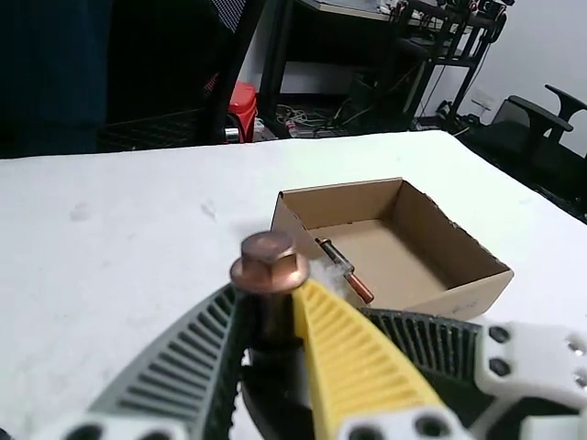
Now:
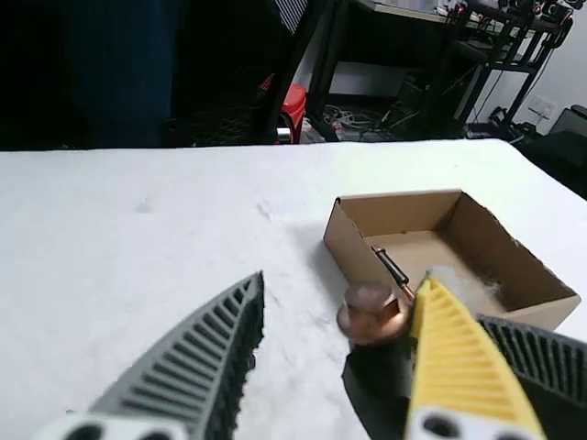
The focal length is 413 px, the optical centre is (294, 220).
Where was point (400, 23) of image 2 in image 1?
[345, 22]
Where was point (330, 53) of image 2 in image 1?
[279, 54]
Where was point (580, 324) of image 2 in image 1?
[519, 298]
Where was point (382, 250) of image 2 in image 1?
[328, 241]
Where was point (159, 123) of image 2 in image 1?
[95, 127]
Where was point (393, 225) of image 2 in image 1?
[338, 217]
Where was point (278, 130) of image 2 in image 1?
[226, 131]
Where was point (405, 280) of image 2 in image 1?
[351, 269]
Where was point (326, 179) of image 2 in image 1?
[271, 175]
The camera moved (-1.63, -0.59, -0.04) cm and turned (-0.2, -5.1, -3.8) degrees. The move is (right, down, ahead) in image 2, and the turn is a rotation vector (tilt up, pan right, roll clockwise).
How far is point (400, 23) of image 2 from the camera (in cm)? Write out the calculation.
Match in image 1: (345, 22)
Lens distortion: small
Without the rotation = (345, 22) rotated by (0.2, 5.1, 3.8) degrees = (396, 22)
Parallax in x = 396 - 400 = -4 px, too small to triangulate
Estimated depth ≈ 210.9 cm
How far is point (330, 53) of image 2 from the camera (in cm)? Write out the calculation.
Match in image 1: (279, 54)
Lens distortion: small
Without the rotation = (279, 54) rotated by (0.2, 5.1, 3.8) degrees = (327, 53)
Parallax in x = 327 - 330 = -3 px, too small to triangulate
Estimated depth ≈ 205.6 cm
